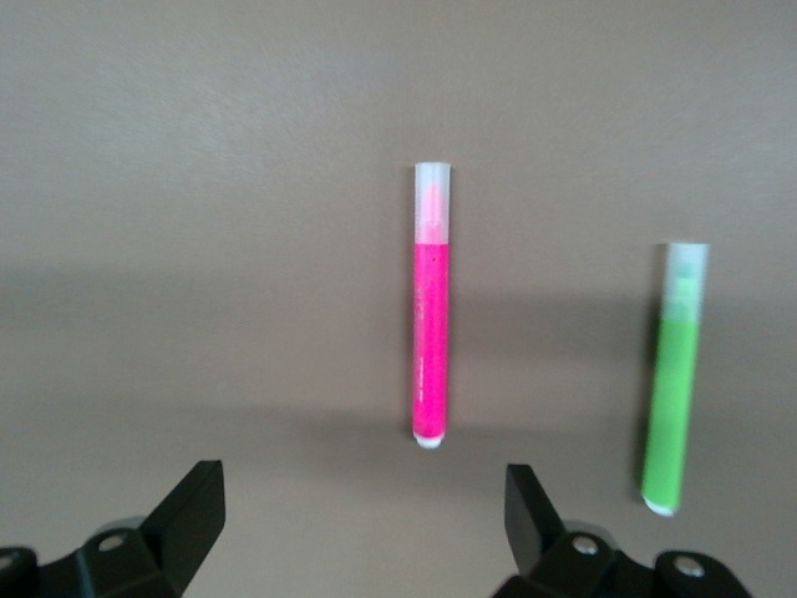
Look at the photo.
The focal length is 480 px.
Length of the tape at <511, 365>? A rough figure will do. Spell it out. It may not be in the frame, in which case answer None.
None
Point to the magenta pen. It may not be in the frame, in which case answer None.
<430, 318>
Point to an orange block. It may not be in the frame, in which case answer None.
None
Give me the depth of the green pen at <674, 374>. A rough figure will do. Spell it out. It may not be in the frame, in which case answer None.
two hundred twenty-three millimetres
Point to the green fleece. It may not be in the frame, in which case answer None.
None
